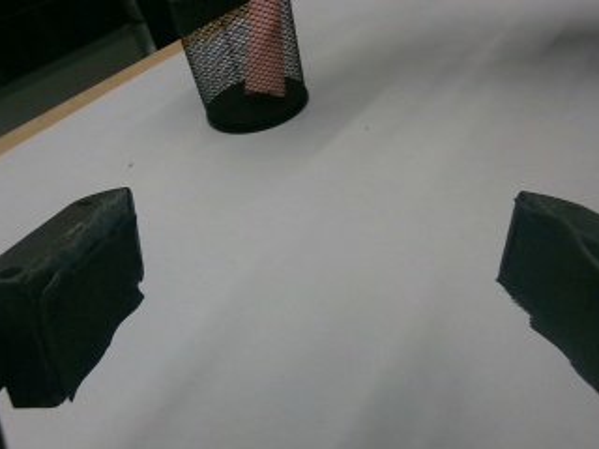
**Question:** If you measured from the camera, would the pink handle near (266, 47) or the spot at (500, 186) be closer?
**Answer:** Should be the spot at (500, 186).

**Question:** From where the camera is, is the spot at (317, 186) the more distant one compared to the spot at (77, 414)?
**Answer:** Yes

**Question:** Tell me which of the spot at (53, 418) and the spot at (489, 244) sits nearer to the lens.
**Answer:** The spot at (53, 418) is nearer the lens.

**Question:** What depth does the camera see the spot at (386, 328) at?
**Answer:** Maybe 7 inches.

